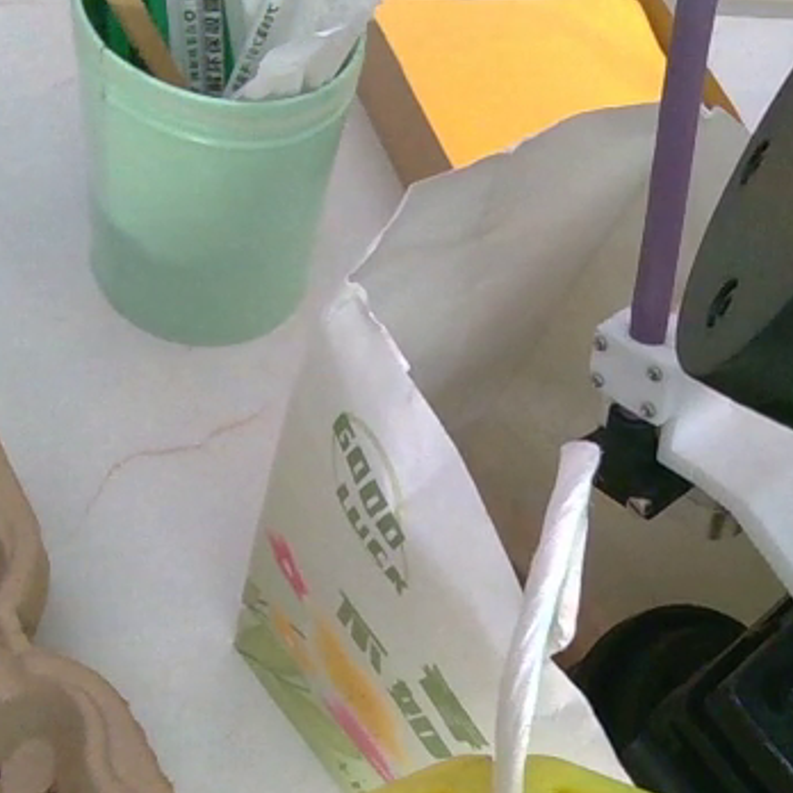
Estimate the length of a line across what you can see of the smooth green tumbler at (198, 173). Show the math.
Actual span: about 9.3 cm
Edge pixels: (87, 146), (321, 204)
Span in the image = sqrt((321 - 87)^2 + (204 - 146)^2) = 241 px
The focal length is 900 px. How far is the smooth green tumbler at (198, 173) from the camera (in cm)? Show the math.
Distance = focal length * actual span / span in the image = 900 * 9.3 / 241 = 34.7 cm
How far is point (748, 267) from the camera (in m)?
0.106
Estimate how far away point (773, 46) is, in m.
0.706
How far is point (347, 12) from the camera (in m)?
0.274
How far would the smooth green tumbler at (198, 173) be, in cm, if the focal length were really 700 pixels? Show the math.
Distance = focal length * actual span / span in the image = 700 * 9.3 / 241 = 27.0 cm
